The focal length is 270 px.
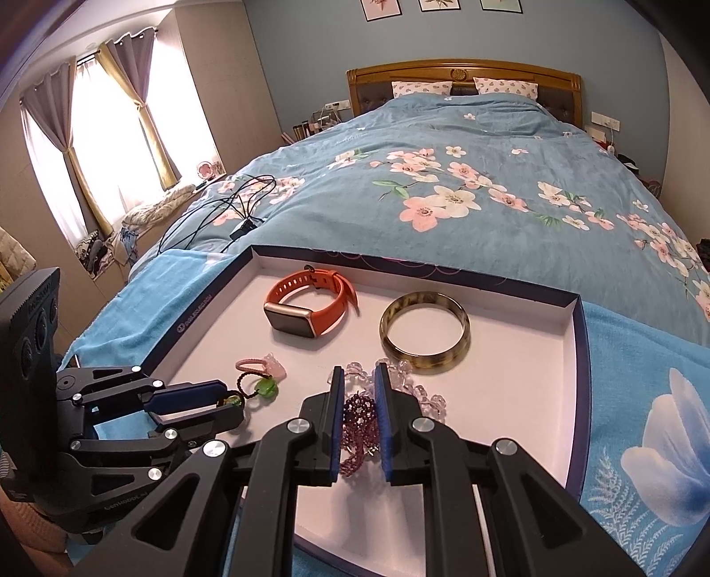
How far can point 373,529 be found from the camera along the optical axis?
0.10 m

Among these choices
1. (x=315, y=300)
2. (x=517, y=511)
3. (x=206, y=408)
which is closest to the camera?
(x=517, y=511)

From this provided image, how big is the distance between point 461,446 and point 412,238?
0.34 meters

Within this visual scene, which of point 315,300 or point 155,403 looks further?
point 315,300

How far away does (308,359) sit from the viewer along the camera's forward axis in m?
0.19

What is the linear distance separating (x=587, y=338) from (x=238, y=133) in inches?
106.90

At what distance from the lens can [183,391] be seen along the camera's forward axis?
141 millimetres

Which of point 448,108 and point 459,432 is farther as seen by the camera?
point 448,108

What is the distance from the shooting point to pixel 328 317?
0.630 ft

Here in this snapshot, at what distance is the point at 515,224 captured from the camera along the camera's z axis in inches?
14.26

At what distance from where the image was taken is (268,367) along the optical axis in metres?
0.17

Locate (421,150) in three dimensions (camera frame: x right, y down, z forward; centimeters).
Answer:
(17.1, -41.2, 61.8)

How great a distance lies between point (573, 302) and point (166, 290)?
0.44m

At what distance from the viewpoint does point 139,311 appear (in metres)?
0.29

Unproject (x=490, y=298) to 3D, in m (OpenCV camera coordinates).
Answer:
(0.093, -0.006, 0.175)

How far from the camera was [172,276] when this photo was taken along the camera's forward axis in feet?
1.07

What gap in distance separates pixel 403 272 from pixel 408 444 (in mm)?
143

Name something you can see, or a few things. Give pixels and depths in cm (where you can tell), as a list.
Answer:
- brown bangle [425,331]
- blue floral bedspread [444,177]: 48.6 cm
- purple beaded bracelet [357,415]
- orange watch [311,306]
